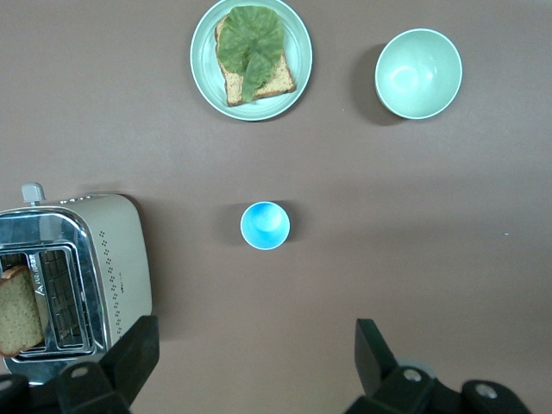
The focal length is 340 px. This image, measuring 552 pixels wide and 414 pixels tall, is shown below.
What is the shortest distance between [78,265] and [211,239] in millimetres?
229

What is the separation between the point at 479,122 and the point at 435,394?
0.609 m

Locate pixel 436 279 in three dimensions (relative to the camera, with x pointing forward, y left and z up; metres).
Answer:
(0.626, -0.298, -0.129)

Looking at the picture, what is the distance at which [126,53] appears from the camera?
0.564 meters

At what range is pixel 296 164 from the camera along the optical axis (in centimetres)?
59.4

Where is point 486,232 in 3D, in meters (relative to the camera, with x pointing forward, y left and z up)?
(0.612, -0.382, -0.040)

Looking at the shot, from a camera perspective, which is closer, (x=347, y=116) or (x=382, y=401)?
(x=382, y=401)

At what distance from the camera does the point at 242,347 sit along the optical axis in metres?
0.650

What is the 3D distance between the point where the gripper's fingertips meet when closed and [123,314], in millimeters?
421

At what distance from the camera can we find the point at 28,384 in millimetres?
102

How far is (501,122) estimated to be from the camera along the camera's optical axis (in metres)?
0.581

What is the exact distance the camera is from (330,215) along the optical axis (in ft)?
1.997

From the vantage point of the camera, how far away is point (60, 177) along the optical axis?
0.597m

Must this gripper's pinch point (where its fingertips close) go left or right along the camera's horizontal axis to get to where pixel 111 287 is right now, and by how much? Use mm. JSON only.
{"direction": "left", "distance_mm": 229}

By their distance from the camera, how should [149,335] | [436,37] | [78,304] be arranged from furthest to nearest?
[436,37] > [78,304] > [149,335]

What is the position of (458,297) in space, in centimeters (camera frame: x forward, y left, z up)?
(63.1, -34.2, -16.4)

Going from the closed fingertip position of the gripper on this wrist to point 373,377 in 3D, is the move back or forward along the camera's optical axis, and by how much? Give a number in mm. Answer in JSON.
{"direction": "back", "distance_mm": 43}

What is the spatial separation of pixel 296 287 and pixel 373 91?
0.378m

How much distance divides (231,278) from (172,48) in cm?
41.7

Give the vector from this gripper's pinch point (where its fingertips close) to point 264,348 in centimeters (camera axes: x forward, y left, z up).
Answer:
(48.6, 1.8, -20.6)

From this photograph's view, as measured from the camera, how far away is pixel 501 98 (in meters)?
0.575

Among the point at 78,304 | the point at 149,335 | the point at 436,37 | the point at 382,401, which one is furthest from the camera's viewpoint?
the point at 436,37

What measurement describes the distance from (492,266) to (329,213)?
325mm

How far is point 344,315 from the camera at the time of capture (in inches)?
25.14

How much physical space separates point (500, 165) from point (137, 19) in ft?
2.226

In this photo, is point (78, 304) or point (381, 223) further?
point (381, 223)

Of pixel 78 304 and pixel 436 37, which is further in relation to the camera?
pixel 436 37
